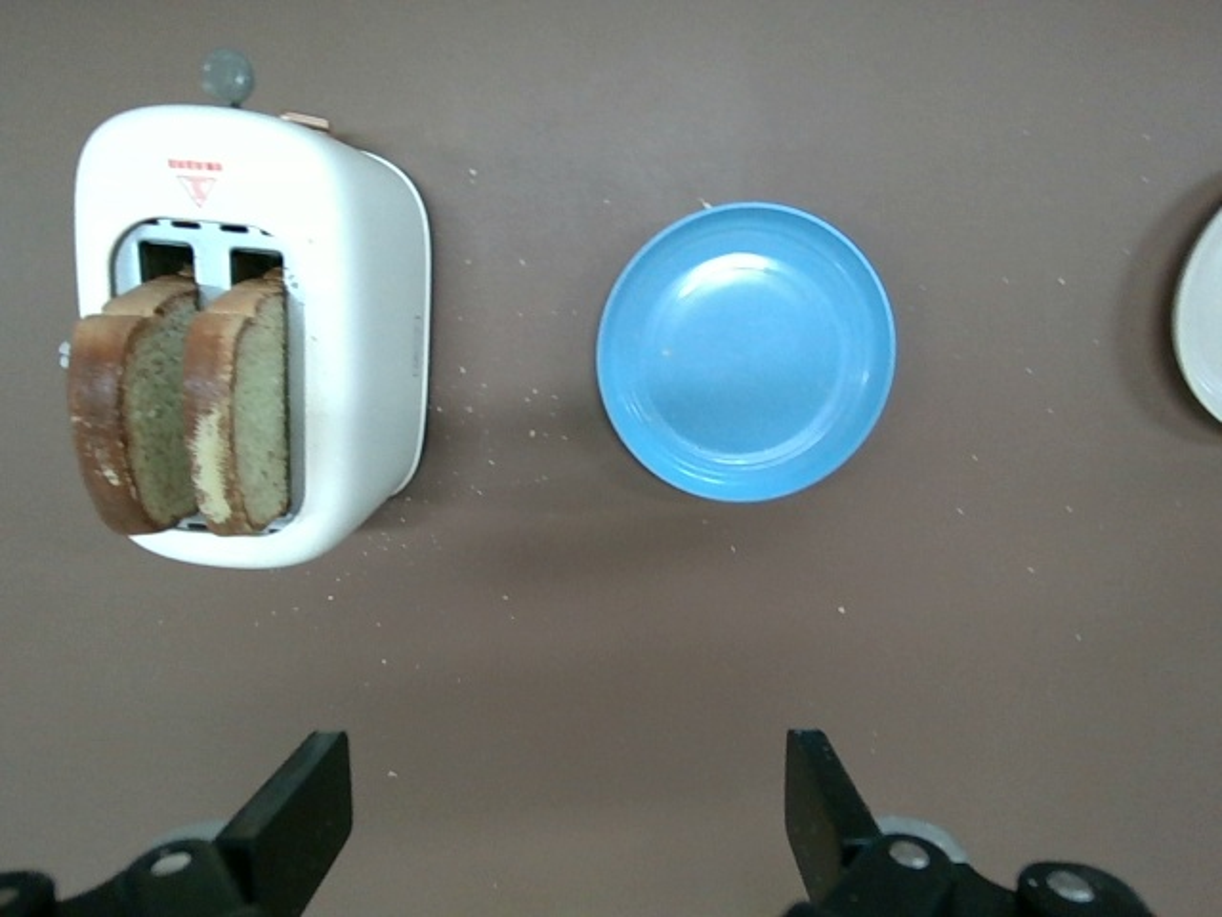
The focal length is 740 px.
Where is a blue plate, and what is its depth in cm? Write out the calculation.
Pixel: (747, 352)
Opposite edges: (596, 352), (896, 352)
Span in pixels = 896 - 596 = 300 px
Real span: about 19.9 cm
Distance from the camera = focal length * real span / span in pixels = 740 * 19.9 / 300 = 49.1 cm
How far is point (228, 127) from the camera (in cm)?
32.7
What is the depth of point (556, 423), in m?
0.53
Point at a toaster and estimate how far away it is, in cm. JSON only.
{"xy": [361, 323], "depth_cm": 36.2}
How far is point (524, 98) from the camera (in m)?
0.47
